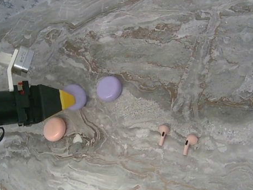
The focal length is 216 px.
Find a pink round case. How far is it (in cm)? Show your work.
Pixel: (54, 129)
Opposite edges: (50, 141), (58, 117)
Apparent size = √((58 - 50)² + (141 - 117)²) = 25 px
Actual size ≈ 5.0 cm
Depth = focal length × actual size / apparent size = 216 × 5.0 / 25 = 43.2 cm
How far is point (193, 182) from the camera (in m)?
0.31
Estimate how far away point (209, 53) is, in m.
0.35
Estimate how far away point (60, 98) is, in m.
0.37
